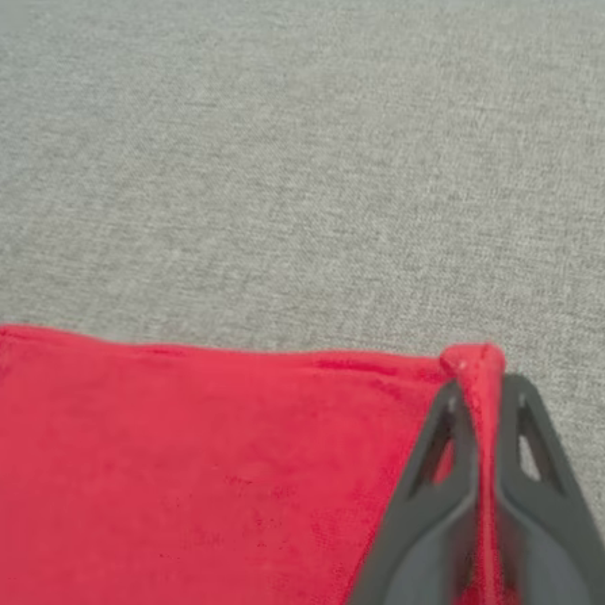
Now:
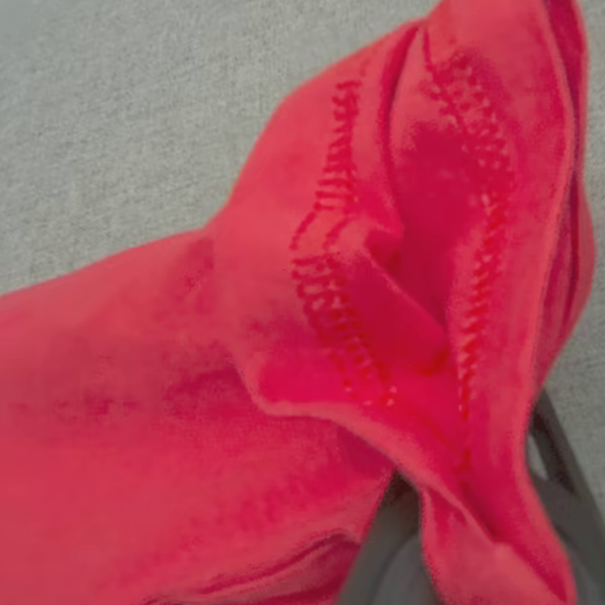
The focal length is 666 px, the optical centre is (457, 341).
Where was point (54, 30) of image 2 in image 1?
[217, 180]
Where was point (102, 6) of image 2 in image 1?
[291, 178]
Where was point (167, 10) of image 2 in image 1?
[381, 255]
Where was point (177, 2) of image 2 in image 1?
[399, 250]
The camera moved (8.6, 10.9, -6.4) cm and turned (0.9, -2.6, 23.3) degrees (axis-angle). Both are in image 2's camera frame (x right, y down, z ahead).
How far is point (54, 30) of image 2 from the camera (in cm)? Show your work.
Match in image 1: (217, 180)
Lens distortion: too large to triangulate
Estimated depth ≈ 25.7 cm
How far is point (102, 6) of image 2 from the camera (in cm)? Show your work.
Match in image 1: (291, 178)
Lens distortion: too large to triangulate
Estimated depth ≈ 25.6 cm
